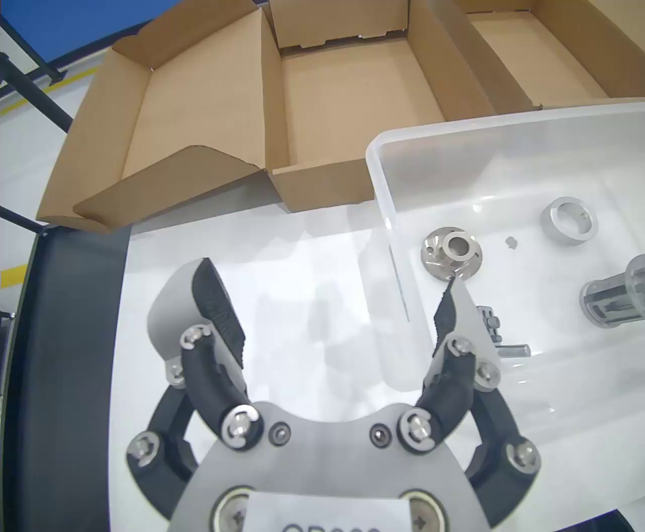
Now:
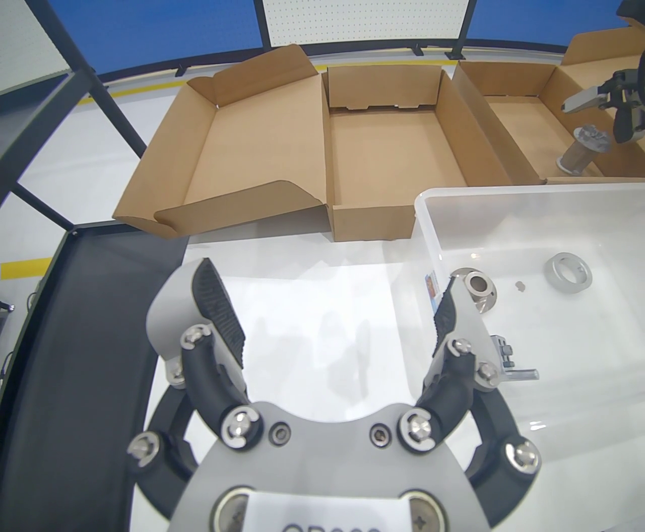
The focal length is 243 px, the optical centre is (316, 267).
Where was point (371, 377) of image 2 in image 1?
[337, 364]
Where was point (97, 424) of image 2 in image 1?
[88, 424]
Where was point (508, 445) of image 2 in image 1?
on the gripper
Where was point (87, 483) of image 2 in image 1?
[88, 480]
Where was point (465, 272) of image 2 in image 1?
[444, 233]
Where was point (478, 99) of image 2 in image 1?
[458, 18]
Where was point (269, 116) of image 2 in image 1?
[204, 69]
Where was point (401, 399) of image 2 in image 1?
[371, 386]
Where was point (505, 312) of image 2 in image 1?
[492, 275]
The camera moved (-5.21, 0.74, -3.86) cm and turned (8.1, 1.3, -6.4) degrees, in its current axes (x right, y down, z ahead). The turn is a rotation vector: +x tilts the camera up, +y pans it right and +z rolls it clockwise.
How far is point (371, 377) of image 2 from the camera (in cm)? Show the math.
Match in image 1: (337, 364)
Lens distortion: small
Without the rotation = (337, 364) rotated by (-8.1, -1.3, 6.4) degrees = (319, 408)
Disparity in x = 319 − 371 = -52 px
Pixels from centre = 319 − 316 = 3 px
Depth = (focal length × move right − pixels from centre × move ahead) ÷ disparity = (243 × (-5.21) − 3 × (-3.86)) ÷ (-52) = (-1266.03 − (-11.58)) ÷ (-52) = -1254.45 ÷ (-52) = 24.1 cm
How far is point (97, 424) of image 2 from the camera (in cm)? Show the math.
Match in image 1: (88, 424)
Lens distortion: too large to triangulate
Depth by eye ≈ 32.7 cm
